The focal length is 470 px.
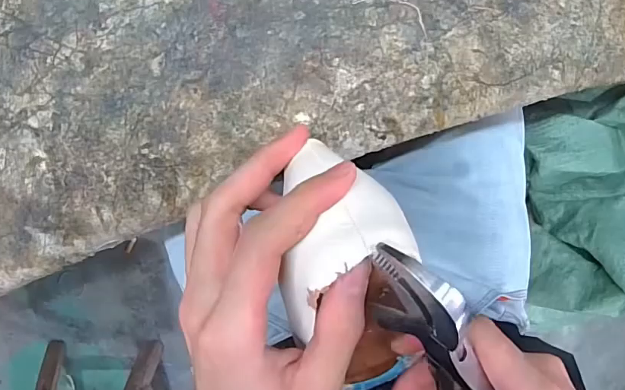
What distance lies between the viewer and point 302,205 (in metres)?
0.179

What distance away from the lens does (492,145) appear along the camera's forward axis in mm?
425

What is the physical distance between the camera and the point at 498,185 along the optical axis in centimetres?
42.3

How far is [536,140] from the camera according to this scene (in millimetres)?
709

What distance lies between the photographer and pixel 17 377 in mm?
1068

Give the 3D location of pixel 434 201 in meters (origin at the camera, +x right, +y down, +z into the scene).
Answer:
(0.116, 0.005, 0.436)

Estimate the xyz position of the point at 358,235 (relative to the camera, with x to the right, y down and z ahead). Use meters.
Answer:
(0.018, 0.016, 0.184)

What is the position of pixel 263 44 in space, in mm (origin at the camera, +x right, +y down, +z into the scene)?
(-24, -75, 224)

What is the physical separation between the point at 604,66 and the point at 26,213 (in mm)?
358

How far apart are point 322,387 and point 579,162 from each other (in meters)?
0.696

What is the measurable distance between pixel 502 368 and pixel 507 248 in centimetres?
27.0

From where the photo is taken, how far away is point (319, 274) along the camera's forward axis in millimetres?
186

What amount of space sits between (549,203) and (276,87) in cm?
69.3

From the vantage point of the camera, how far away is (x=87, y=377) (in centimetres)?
109.4

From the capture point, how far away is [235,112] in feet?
0.764

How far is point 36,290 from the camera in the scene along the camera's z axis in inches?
38.79
